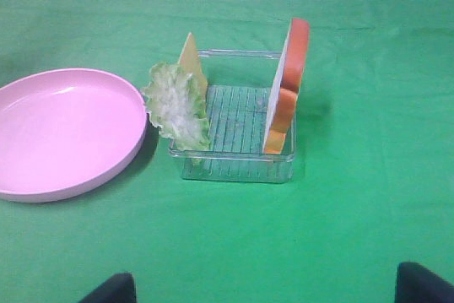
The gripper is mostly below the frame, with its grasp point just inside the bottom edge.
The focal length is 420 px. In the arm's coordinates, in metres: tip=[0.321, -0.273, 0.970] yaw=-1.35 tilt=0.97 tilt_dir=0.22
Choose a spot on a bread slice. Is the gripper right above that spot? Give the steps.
Bread slice: pixel (287, 82)
Where the gripper would land: below the image
Offset right in the image ≈ 0.032 m
Offset up in the image ≈ 0.273 m
Image right, in the arm's axes = (cos(yaw), sin(yaw)) = (cos(-1.35), sin(-1.35)) = (0.219, -0.976)
Image up, in the arm's axes = (-sin(yaw), cos(yaw)) = (0.976, 0.219)
Move = offset right × image right + offset up × image up = 0.032 × (0.219, -0.976) + 0.273 × (0.976, 0.219) = (0.273, 0.029) m
Target = tip + move = (0.321, -0.273) + (0.273, 0.029) = (0.594, -0.244) m
Length of the move = √(0.273² + 0.029²) = 0.275 m
Lined up (within 0.02 m)? 0.275 ≥ 0.02, so no
